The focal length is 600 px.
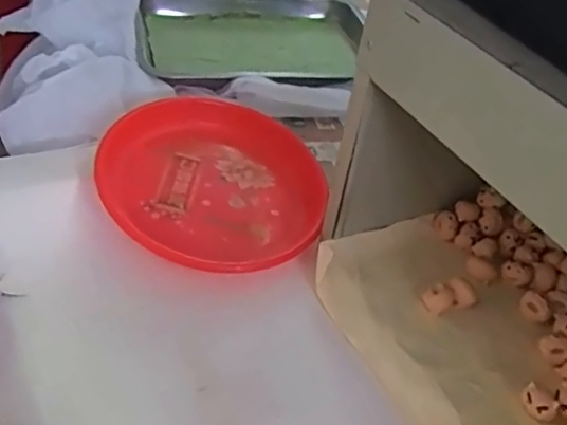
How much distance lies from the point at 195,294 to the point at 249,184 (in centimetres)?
15.5

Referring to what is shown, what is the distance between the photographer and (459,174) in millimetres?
594

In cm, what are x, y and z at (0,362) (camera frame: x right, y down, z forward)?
(-24.7, 13.1, 52.7)

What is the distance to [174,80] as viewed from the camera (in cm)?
74.3

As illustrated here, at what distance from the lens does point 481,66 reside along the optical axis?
482 millimetres

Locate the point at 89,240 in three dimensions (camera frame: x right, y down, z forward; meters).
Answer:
(-0.183, 0.026, 0.567)

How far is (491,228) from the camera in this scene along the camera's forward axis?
0.622 metres

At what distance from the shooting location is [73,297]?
1.792ft

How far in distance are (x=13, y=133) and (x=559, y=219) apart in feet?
1.890

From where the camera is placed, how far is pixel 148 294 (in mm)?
555

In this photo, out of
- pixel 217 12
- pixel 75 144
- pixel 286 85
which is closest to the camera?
pixel 75 144

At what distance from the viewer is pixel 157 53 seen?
92.1 centimetres

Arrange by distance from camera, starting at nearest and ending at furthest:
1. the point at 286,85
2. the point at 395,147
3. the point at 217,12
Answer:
the point at 395,147
the point at 286,85
the point at 217,12

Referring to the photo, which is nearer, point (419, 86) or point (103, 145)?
point (419, 86)

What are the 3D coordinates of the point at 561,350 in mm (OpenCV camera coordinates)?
(242, 120, 526)

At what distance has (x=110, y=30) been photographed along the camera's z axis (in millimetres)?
815

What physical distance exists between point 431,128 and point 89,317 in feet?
1.139

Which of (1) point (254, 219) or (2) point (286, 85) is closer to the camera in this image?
(1) point (254, 219)

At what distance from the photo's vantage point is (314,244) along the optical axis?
580mm

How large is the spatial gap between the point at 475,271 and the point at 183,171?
317 mm

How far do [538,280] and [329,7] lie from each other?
55.5 cm

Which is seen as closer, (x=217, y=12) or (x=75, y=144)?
(x=75, y=144)

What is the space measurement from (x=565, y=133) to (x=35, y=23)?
2.170ft
